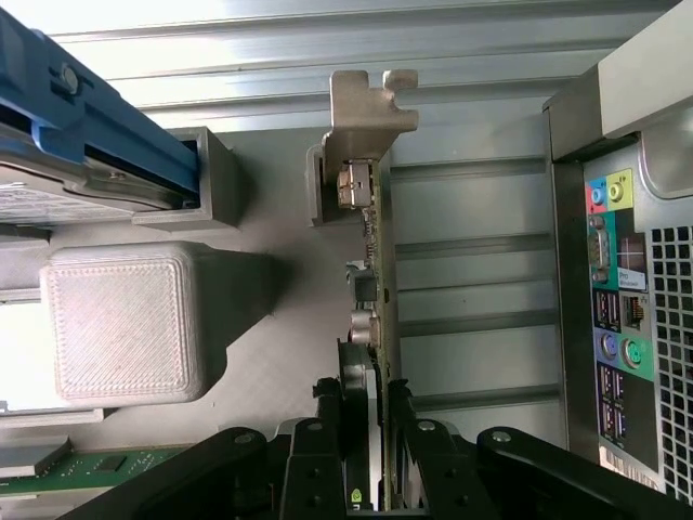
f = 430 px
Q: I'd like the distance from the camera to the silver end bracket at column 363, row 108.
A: About 88 millimeters.
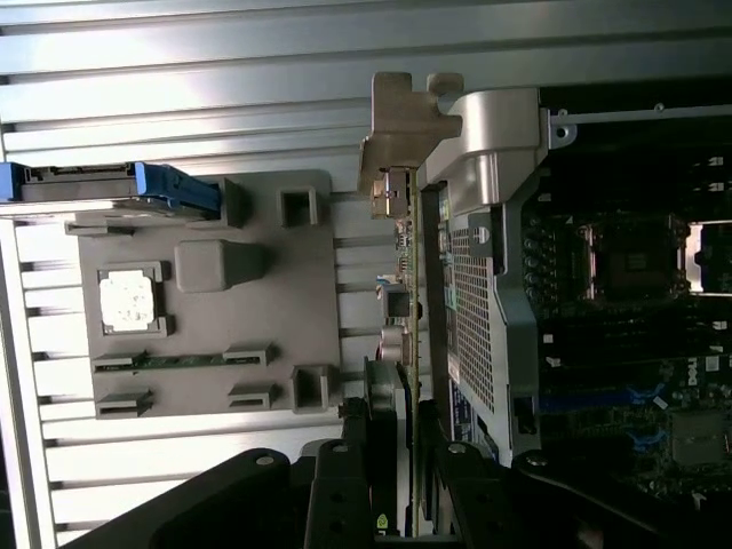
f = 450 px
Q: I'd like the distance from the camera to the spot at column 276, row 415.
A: About 407 millimeters.
